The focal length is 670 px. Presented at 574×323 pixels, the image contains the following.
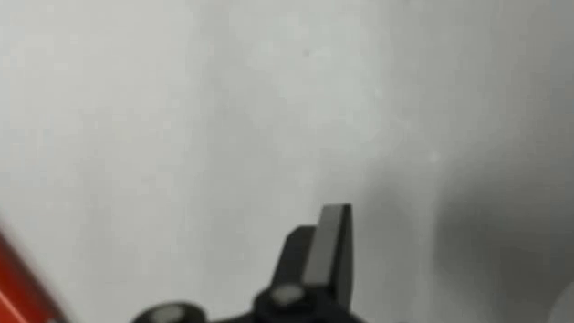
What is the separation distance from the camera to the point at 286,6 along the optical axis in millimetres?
193

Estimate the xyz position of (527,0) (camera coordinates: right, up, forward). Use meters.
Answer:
(0.064, 0.043, 0.170)

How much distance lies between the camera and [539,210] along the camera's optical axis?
0.174m

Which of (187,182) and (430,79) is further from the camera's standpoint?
(187,182)

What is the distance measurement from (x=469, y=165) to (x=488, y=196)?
0.41 inches

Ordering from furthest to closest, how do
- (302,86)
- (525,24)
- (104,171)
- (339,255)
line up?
1. (104,171)
2. (302,86)
3. (525,24)
4. (339,255)

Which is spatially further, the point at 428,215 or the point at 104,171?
the point at 104,171

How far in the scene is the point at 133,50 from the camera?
0.209 m

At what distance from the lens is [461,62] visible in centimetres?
17.7

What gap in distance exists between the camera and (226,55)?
199mm

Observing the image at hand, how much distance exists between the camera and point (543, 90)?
0.560 ft

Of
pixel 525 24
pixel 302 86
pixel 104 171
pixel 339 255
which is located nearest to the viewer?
pixel 339 255

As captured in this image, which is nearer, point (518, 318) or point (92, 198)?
point (518, 318)

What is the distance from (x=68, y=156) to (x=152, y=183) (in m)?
0.029

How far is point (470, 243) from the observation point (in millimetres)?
180

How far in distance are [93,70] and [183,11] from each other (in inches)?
1.33

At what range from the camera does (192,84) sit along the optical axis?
20.4cm

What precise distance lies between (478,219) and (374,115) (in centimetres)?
4.1

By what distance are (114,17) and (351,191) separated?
8.8cm

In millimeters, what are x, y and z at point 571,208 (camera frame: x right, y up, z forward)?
(76, -13, 171)

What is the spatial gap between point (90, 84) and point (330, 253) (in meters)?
0.113

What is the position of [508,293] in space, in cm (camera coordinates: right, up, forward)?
(6.1, -3.7, 17.9)

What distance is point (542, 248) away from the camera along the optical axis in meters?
0.175
